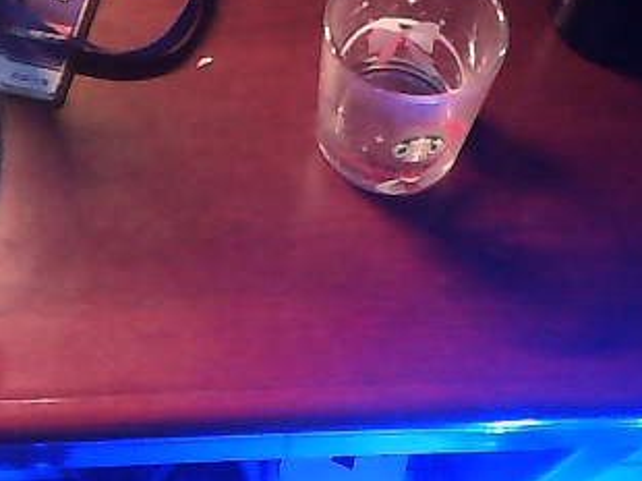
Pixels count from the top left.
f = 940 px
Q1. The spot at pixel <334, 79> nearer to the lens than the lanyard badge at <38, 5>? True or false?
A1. True.

